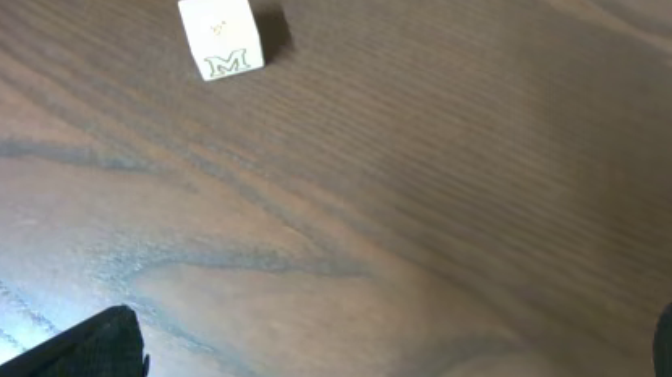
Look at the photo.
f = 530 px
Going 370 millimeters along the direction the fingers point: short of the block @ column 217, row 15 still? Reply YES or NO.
NO
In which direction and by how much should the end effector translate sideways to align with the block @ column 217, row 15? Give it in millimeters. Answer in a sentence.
The left/right gap between the gripper fingers and the block @ column 217, row 15 measures 80 millimeters left.
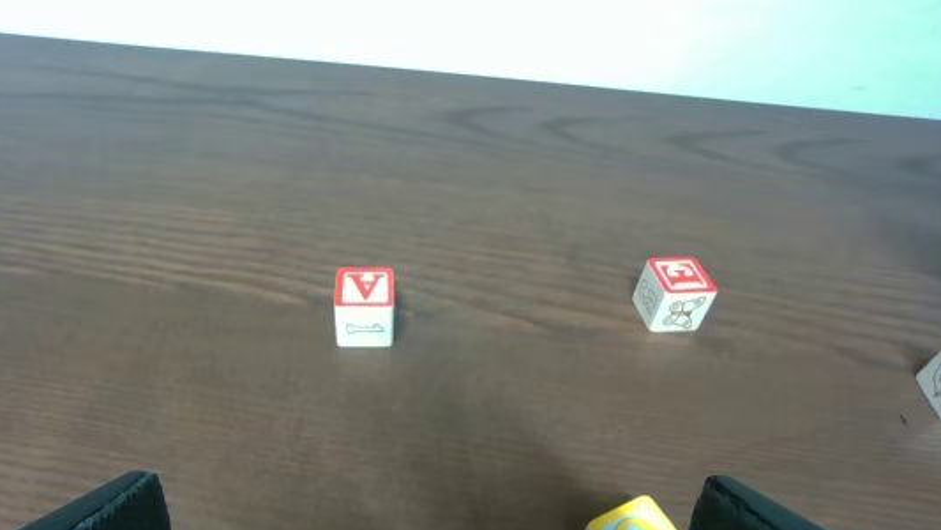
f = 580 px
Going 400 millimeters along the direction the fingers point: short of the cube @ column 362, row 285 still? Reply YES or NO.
NO
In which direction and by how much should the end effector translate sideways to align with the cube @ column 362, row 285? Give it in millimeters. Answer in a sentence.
The left/right gap between the gripper fingers and the cube @ column 362, row 285 measures 32 millimeters left.
